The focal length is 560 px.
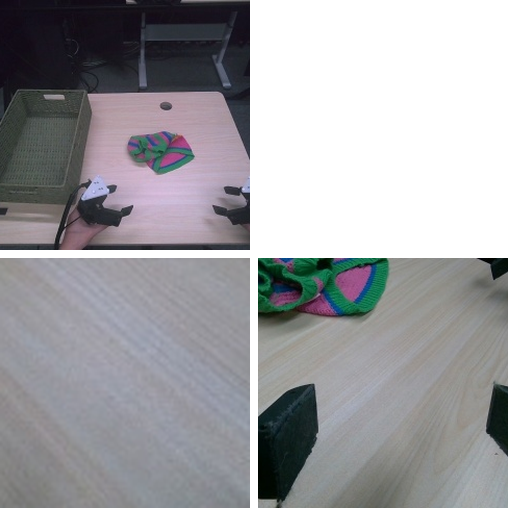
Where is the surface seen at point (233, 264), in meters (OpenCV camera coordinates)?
(0.031, -0.035, 0.164)

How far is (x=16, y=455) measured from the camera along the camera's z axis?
135mm

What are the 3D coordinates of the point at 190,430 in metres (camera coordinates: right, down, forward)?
(0.015, 0.011, 0.137)

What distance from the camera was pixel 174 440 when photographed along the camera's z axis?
13.6 centimetres

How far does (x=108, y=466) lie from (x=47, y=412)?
0.071 feet

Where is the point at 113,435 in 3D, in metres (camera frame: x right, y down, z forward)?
(-0.003, 0.013, 0.137)

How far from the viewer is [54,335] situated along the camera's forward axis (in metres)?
0.15

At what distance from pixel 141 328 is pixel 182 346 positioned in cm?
1.3

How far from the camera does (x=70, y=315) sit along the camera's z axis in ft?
0.52

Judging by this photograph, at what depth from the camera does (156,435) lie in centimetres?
13.7

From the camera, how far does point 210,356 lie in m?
0.15

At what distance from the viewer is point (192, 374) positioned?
0.14m

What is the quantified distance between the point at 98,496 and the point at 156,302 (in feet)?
0.19

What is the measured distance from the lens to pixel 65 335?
0.505 ft

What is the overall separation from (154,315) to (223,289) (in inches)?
0.83

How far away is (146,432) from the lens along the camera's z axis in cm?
13.7
